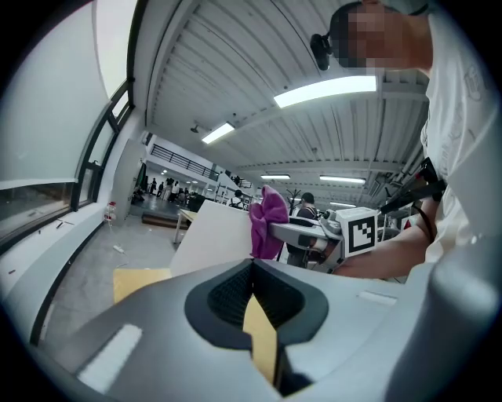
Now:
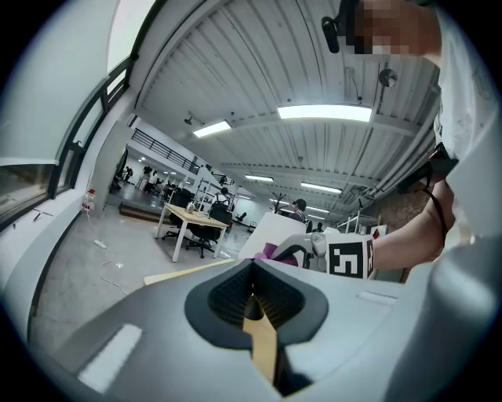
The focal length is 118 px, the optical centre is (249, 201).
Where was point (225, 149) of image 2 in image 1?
[237, 152]
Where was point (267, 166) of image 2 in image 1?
[281, 163]
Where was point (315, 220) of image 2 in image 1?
hidden
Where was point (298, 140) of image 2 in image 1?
[307, 129]
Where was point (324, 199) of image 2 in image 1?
[348, 192]
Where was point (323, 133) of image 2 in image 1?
[332, 116]
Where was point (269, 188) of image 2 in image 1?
[288, 186]
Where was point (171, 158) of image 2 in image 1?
[191, 168]
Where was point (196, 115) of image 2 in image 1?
[202, 123]
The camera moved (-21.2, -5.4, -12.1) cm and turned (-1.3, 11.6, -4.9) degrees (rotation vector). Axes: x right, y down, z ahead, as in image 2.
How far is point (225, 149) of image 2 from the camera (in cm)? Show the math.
In image 1: (237, 152)
Lens distortion: small
Corrected for the turn = (237, 152) rotated by (1.3, -11.6, 4.9) degrees = (216, 145)
Parallax in x = 216 - 225 = -9 px, too small to triangulate
Depth ≈ 372.9 cm
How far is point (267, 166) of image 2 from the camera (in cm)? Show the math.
In image 1: (281, 163)
Lens distortion: small
Corrected for the turn = (281, 163) rotated by (1.3, -11.6, 4.9) degrees = (260, 163)
Parallax in x = 260 - 267 = -7 px, too small to triangulate
Depth ≈ 396.0 cm
